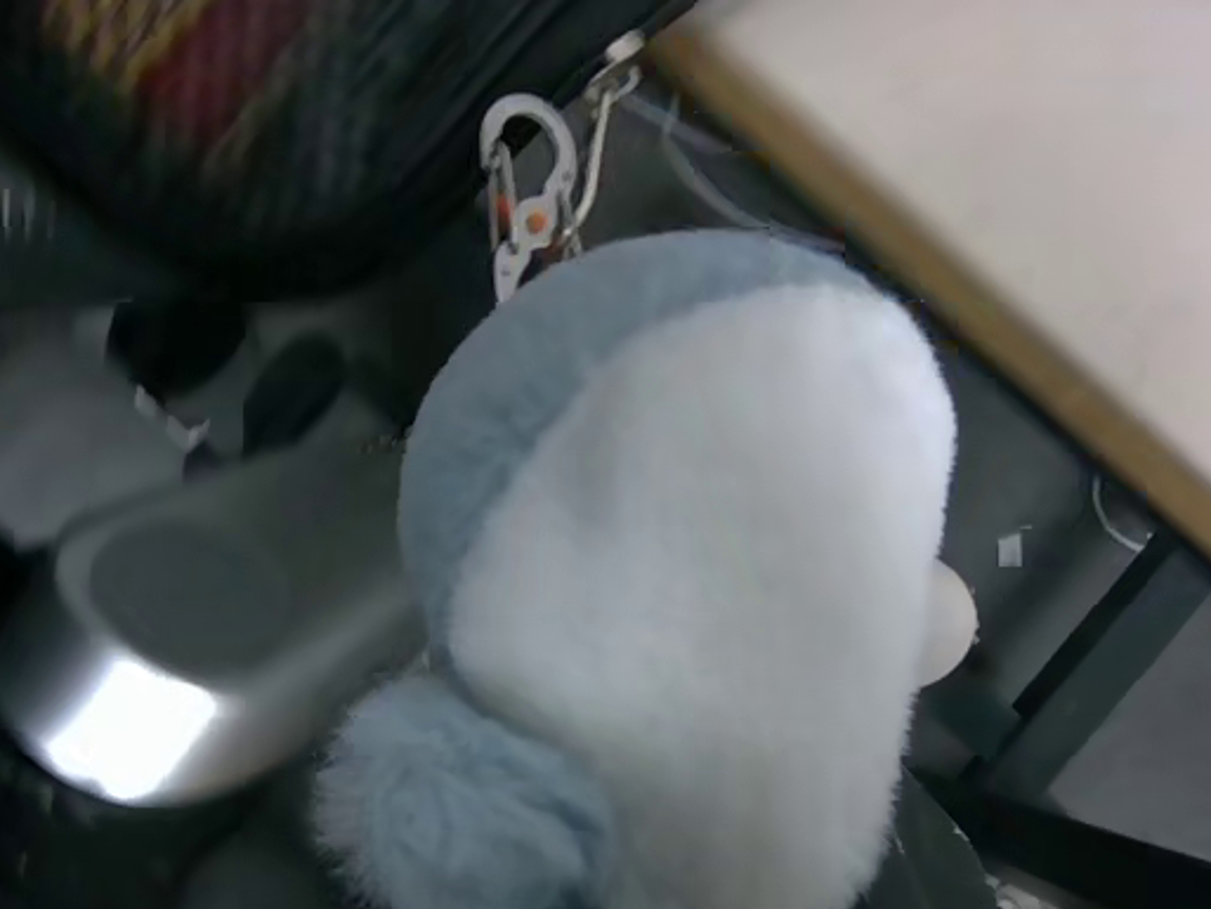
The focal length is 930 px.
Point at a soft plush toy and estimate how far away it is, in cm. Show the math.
Position in the image: (685, 593)
Opposite edges: (407, 569), (899, 762)
Apparent size = sqrt((899 - 407)^2 + (762 - 569)^2) = 529 px
Physical size: about 3.7 cm
Distance from the camera = focal length * physical size / apparent size = 930 * 3.7 / 529 = 6.5 cm
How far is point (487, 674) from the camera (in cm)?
6.1
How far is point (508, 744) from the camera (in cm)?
6.0
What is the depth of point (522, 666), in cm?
6.0
